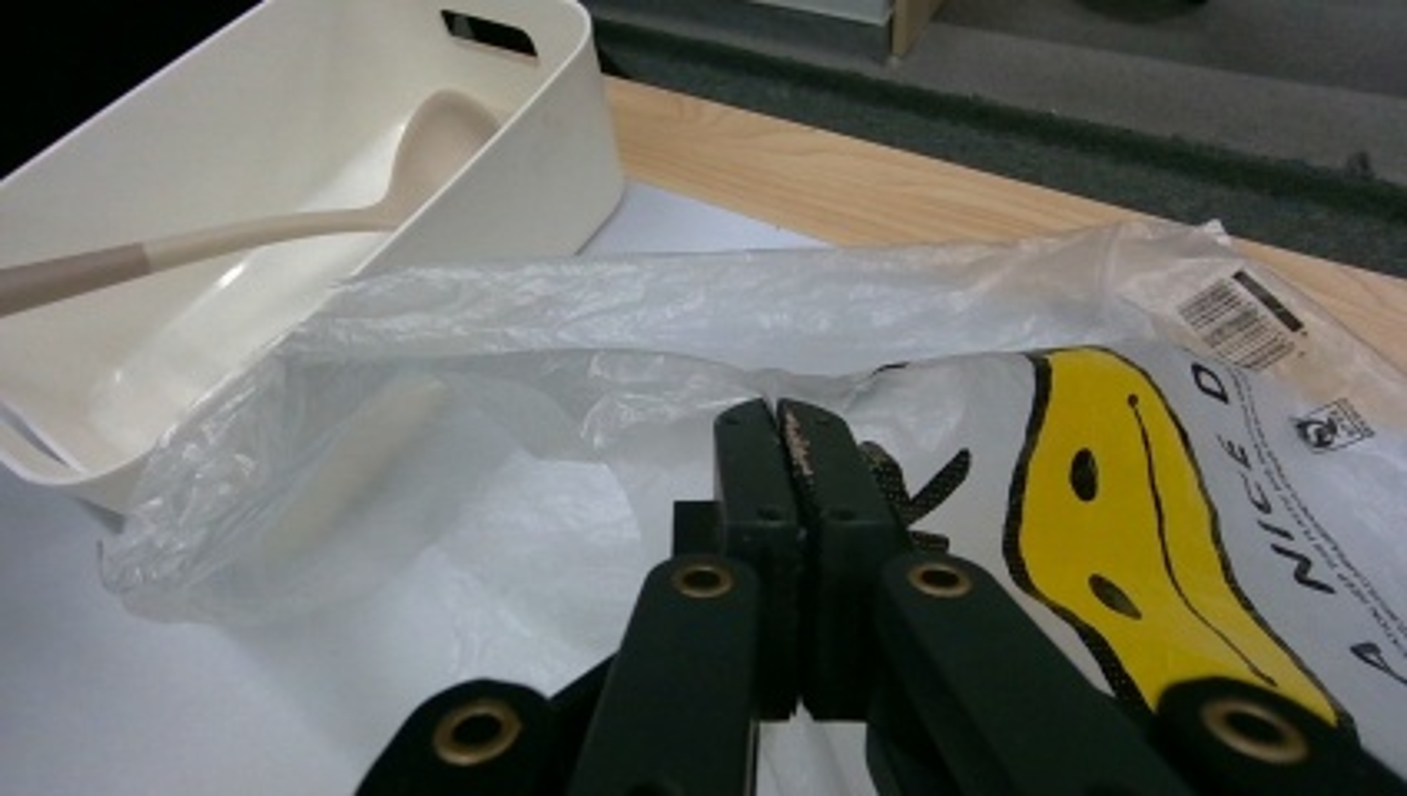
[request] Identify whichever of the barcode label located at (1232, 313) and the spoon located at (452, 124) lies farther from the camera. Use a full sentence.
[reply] Out of the barcode label located at (1232, 313) and the spoon located at (452, 124), the one further from the camera is the spoon.
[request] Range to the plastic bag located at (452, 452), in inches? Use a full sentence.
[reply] In camera coordinates, the plastic bag located at (452, 452) has a depth of 12.3 in.
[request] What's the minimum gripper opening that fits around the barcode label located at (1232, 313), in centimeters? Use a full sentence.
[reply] Measured across, the barcode label located at (1232, 313) comes to 3.6 cm.
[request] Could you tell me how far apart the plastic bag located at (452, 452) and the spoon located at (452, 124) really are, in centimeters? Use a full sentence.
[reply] In the real scene, the plastic bag located at (452, 452) and the spoon located at (452, 124) are separated by 18.9 cm, point to point.
